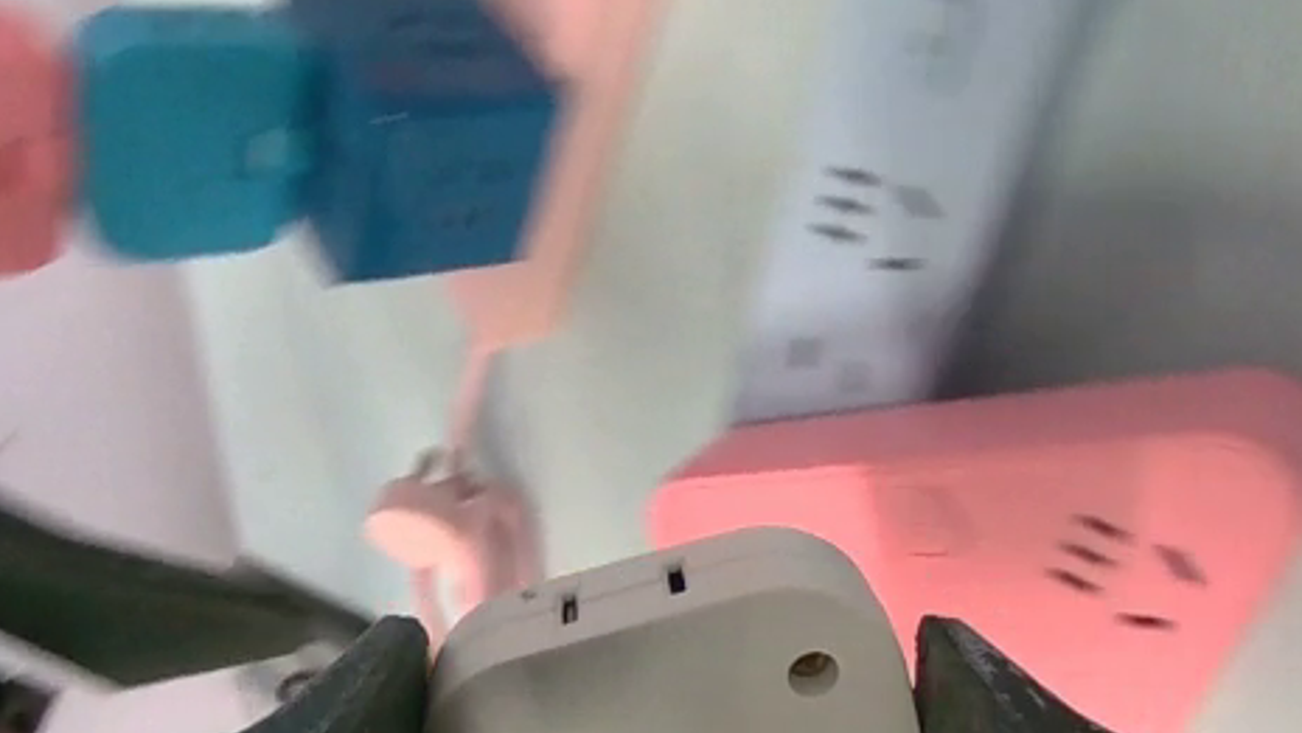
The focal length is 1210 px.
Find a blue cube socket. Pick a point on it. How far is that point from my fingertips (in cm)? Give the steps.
Where the fingertips would meet: pixel (684, 633), depth ≈ 14.9 cm
Blue cube socket: pixel (195, 74), depth ≈ 28.5 cm
Ahead = object depth − fingertip depth = 28.5 − 14.9 = 13.6 cm
Right of the fingertips ≈ -11.7 cm
Down from the fingertips ≈ -11.7 cm
Straight-line distance = √(ahead² + right² + down²) = √(13.6² + (-11.7)² + (-11.7)²) = 21.4 cm
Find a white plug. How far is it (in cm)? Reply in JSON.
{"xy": [674, 720], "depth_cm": 13.4}
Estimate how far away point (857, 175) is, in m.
0.240
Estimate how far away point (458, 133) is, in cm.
31.0
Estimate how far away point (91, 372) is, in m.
0.779
